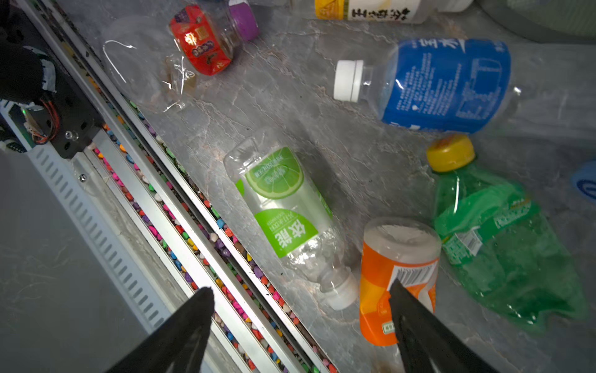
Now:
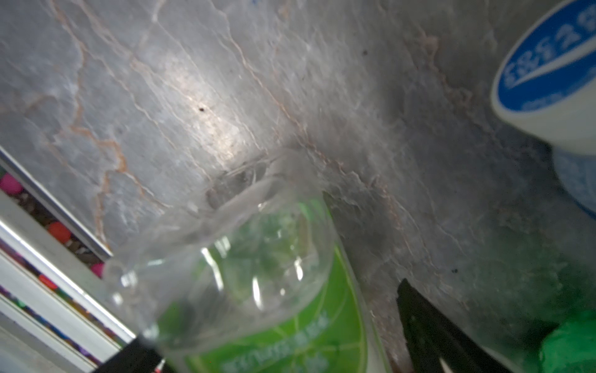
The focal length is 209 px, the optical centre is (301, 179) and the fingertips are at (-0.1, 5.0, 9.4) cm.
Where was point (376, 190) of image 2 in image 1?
[318, 146]
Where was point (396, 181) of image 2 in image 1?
[326, 140]
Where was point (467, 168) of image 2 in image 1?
[354, 128]
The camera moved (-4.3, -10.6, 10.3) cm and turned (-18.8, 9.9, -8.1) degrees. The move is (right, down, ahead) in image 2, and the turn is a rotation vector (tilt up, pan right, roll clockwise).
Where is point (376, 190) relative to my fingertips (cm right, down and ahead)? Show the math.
Match in image 1: (318, 146)
Lens distortion: small
Without the rotation = (318, 146) rotated by (18.8, -9.9, 8.1) degrees = (292, 70)
Shift in y = 70 − 190 = -120 px
Pixels from centre = 70 − 179 = -109 px
Depth = (focal length × move down − pixels from centre × move ahead) / shift = (209 × (-10.6) − (-109) × 10.3) / (-120) = (-2215.4 − (-1122.7)) / (-120) = -1092.7 / (-120) = 9.1 cm
Right of the camera = (x − centre x) × depth / focal length = (376 − 301) × 9.1 / 209 = 3.3 cm
Down from the camera = (y − centre y) × depth / focal length = (190 − 179) × 9.1 / 209 = 0.5 cm
From the fingertips = (right, down, depth) − fingertips = (3.3, 0.5, 9.1) − (-0.1, 5.0, 9.4) = (3.4, -4.5, -0.3) cm
Is that point where the fingertips would close? no
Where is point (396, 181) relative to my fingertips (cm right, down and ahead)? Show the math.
Match in image 1: (326, 140)
Lens distortion: small
Without the rotation = (326, 140) rotated by (18.8, -9.9, 8.1) degrees = (302, 64)
Shift in y = 64 − 181 = -117 px
Pixels from centre = 64 − 179 = -115 px
Depth = (focal length × move down − pixels from centre × move ahead) / shift = (209 × (-10.6) − (-115) × 10.3) / (-117) = (-2215.4 − (-1184.5)) / (-117) = -1030.9 / (-117) = 8.8 cm
Right of the camera = (x − centre x) × depth / focal length = (396 − 301) × 8.8 / 209 = 4.0 cm
Down from the camera = (y − centre y) × depth / focal length = (181 − 179) × 8.8 / 209 = 0.1 cm
From the fingertips = (right, down, depth) − fingertips = (4.0, 0.1, 8.8) − (-0.1, 5.0, 9.4) = (4.1, -4.9, -0.6) cm
Is that point where the fingertips would close? no
